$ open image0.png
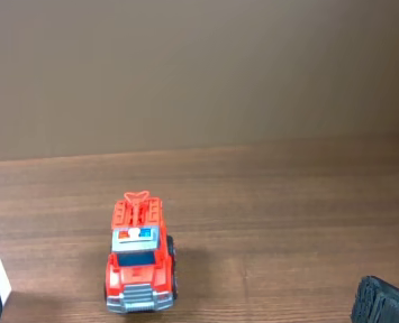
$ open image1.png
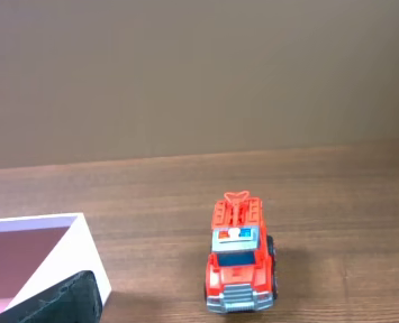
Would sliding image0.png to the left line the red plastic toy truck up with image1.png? no
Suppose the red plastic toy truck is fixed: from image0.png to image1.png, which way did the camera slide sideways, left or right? left
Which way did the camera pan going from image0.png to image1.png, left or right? left
